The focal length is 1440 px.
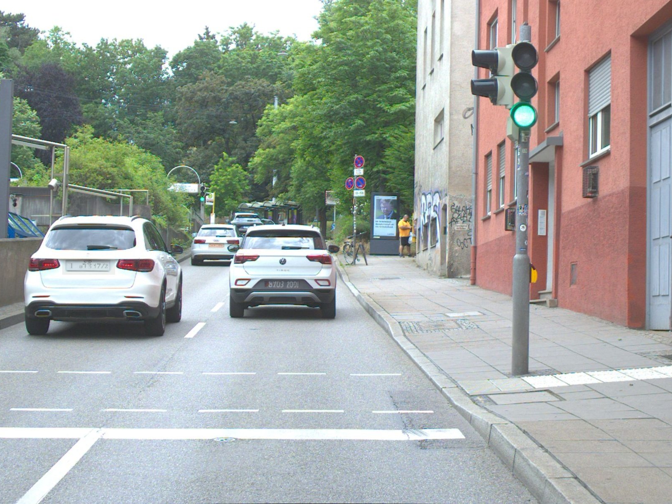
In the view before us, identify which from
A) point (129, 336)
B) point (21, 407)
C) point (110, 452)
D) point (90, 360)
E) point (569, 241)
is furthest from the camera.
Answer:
point (569, 241)

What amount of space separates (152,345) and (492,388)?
20.4 feet

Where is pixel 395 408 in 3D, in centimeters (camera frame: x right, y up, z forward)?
(50, -130, 1211)

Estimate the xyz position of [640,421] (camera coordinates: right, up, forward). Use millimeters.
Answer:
(2127, -1174, 10083)

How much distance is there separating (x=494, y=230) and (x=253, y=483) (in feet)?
76.7

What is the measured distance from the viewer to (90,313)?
1828 cm

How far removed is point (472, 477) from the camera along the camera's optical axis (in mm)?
8737

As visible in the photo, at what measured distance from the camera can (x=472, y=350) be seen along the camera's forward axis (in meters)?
16.8

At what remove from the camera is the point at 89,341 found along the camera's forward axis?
18.5 m

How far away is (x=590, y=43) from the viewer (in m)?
21.3

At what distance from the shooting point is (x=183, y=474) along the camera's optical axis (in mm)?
8618

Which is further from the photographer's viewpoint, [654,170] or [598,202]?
[598,202]

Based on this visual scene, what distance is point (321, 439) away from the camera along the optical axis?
403 inches

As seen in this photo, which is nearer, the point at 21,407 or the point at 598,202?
the point at 21,407

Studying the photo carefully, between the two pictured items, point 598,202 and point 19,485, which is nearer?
point 19,485

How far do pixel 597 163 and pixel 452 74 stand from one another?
20431 millimetres

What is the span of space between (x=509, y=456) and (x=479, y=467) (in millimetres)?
439

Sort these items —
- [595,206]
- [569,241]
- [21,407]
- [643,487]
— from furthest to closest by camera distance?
[569,241] > [595,206] > [21,407] > [643,487]

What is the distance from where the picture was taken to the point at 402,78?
197 feet

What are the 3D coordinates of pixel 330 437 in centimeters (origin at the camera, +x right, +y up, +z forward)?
(-4, -133, 1043)

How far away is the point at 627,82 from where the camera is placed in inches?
744

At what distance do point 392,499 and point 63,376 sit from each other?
6.91 metres

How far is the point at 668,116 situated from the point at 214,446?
32.2 feet
